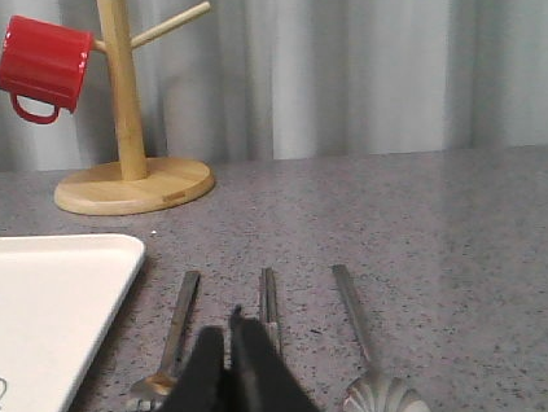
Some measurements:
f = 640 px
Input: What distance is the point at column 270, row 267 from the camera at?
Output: About 42 centimetres
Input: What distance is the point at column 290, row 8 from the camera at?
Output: About 62 centimetres
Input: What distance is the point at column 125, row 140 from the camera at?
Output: About 58 centimetres
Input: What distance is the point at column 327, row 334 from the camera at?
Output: About 34 centimetres
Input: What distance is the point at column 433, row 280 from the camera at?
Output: About 40 centimetres
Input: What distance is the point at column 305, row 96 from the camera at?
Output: About 65 centimetres
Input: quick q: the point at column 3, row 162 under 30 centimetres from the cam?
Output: No
